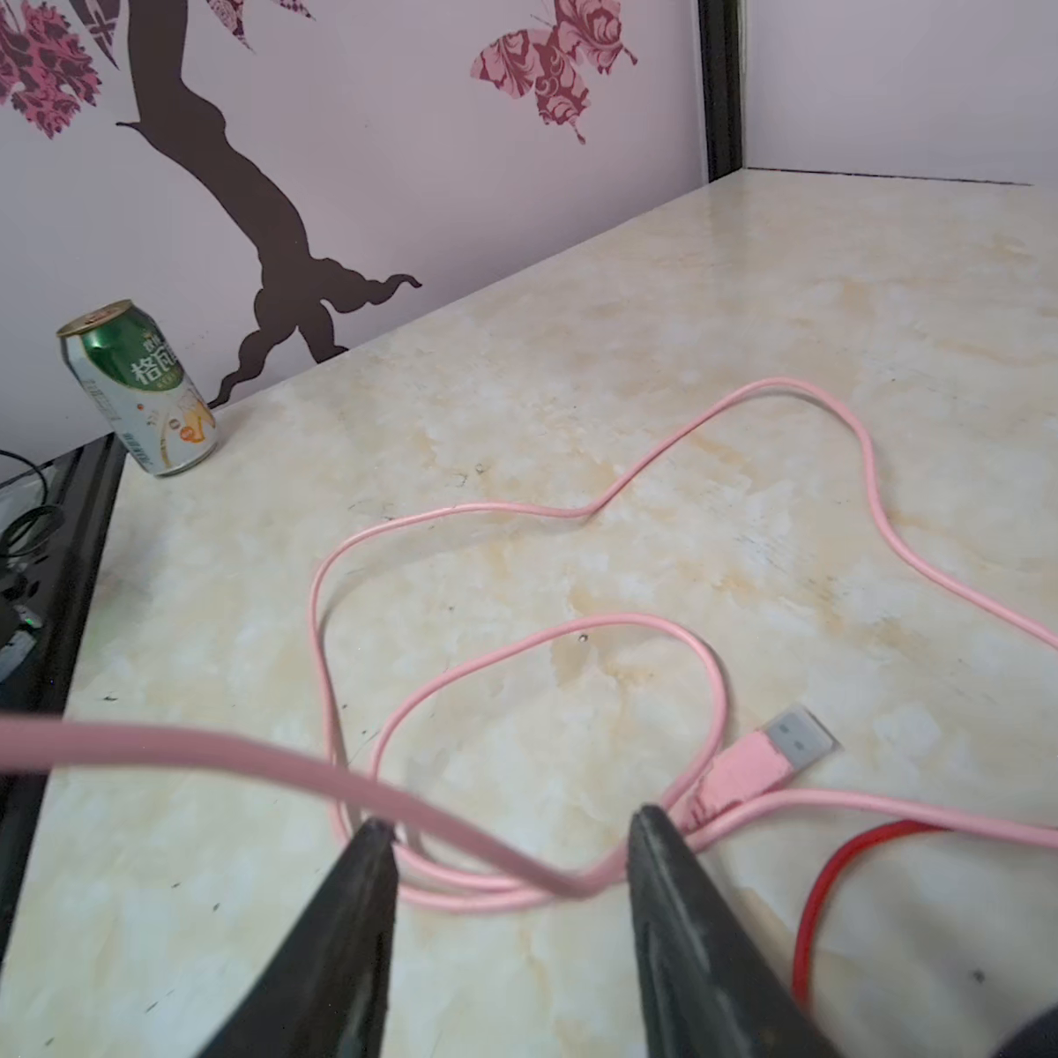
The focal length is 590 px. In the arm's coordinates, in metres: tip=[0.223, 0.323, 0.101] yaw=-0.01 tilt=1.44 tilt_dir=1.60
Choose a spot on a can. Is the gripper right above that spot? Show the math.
Can: pixel (114, 346)
Where the gripper would land: (598, 1045)
Error right in the image ~ -0.275 m
Error up in the image ~ 0.350 m
Image right, in the arm's axes = (cos(yaw), sin(yaw)) = (cos(-0.01), sin(-0.01)) = (1.000, -0.010)
Image up, in the arm's axes = (-sin(yaw), cos(yaw)) = (0.010, 1.000)
Move = error right * image right + error up * image up = -0.275 * (1.000, -0.010) + 0.350 * (0.010, 1.000) = (-0.272, 0.353) m
Target = tip + move = (0.223, 0.323) + (-0.272, 0.353) = (-0.049, 0.676) m
Length of the move = sqrt((-0.272)**2 + 0.353**2) = 0.446 m
Lined up (within 0.02 m)? 0.446 >= 0.02, so no
